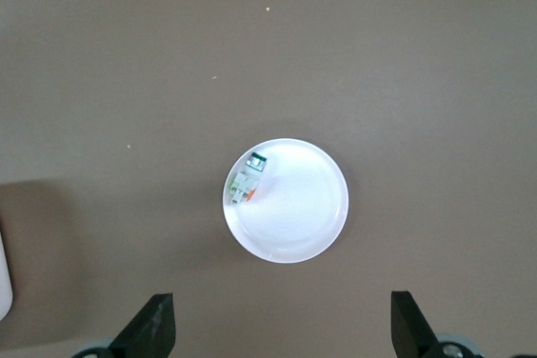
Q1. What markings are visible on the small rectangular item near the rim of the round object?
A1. Green and orange printed markings

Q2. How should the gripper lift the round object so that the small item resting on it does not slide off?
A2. It should grasp the rim gently and keep the object level while lifting it slowly.

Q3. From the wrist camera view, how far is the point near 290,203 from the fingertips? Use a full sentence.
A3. Measured from the fingertips, the point near 290,203 is 392 mm away.

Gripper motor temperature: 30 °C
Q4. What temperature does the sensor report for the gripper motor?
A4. The sensor reports a gripper motor temperature of 30 °C.

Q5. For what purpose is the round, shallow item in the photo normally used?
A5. Serving or holding food

